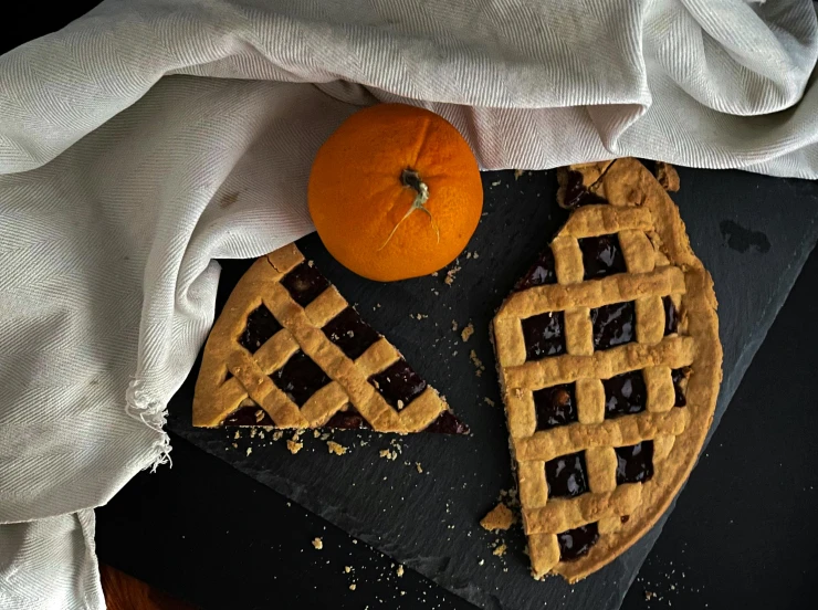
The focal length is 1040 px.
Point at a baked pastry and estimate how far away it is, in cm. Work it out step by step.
Position in the image: (608, 370)
Edges: (578, 579), (628, 158)
Apparent size = √((628 − 578)² + (579 − 158)²) = 424 px
Actual size ≈ 20.1 cm
Distance from the camera = focal length × actual size ÷ apparent size = 1040 × 20.1 ÷ 424 = 49.3 cm
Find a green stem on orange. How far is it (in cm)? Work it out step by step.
Position in the image: (417, 203)
Edges: (383, 249), (418, 174)
Apparent size = √((418 − 383)² + (249 − 174)²) = 83 px
Actual size ≈ 3.4 cm
Distance from the camera = focal length × actual size ÷ apparent size = 1040 × 3.4 ÷ 83 = 42.6 cm
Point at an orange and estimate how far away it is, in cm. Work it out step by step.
Position in the image: (396, 192)
Edges: (385, 281), (402, 104)
Apparent size = √((402 − 385)² + (281 − 104)²) = 178 px
Actual size ≈ 7.4 cm
Distance from the camera = focal length × actual size ÷ apparent size = 1040 × 7.4 ÷ 178 = 43.2 cm
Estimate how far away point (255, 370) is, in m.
0.485
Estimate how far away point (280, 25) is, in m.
0.432
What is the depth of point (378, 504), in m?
0.499
